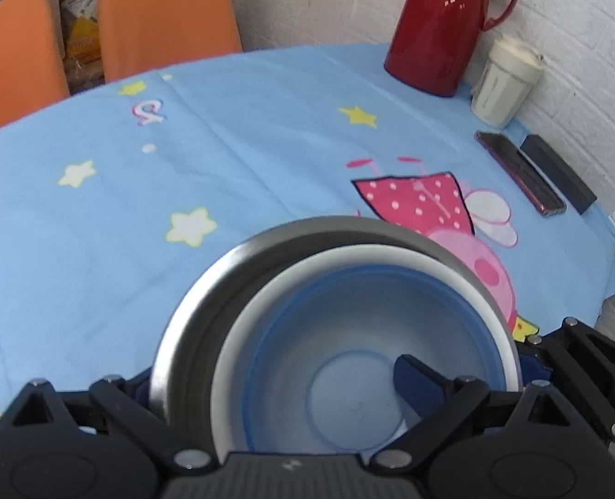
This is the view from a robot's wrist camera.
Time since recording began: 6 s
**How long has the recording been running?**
The recording has been running for 6 seconds.

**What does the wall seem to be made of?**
White-painted brick

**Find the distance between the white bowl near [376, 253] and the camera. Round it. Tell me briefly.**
About 13 centimetres.

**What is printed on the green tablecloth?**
The tablecloth is blue, not green, and it is printed with stars and a pink cartoon character.

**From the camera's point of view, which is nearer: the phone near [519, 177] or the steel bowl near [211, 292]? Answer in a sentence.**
The steel bowl is closer.

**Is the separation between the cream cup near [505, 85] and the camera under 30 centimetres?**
No

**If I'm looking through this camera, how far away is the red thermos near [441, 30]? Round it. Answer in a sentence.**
Its depth is about 42 centimetres.

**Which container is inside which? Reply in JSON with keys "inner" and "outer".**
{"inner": "white and blue bowl", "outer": "silver metal bowl"}

